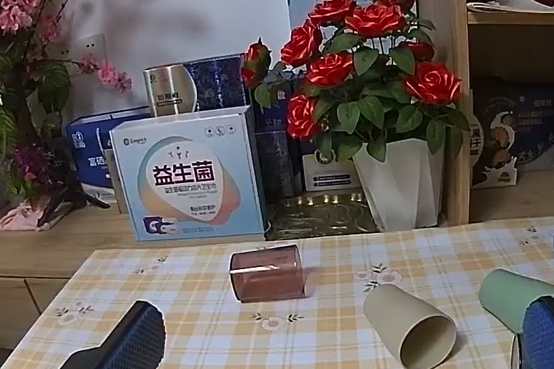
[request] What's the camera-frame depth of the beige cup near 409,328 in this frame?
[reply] 16.5 inches
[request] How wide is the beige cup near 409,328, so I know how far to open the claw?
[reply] 2.6 inches
